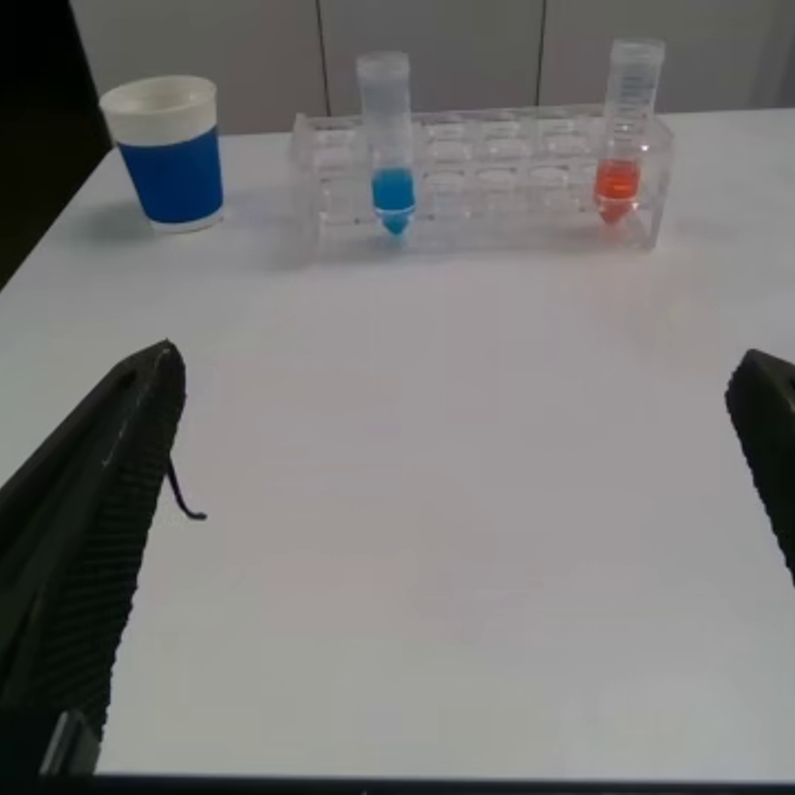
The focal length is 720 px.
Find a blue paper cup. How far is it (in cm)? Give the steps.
Location: (160, 109)
Edges: (156, 79), (167, 231)
Apparent size = sqrt((167 - 156)**2 + (231 - 79)**2) = 152 px
Physical size ~ 10.7 cm
Distance from the camera = focal length * physical size / apparent size = 720 * 10.7 / 152 = 50.7 cm
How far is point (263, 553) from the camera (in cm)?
30.3
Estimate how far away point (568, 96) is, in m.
1.305
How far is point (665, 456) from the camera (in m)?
0.334
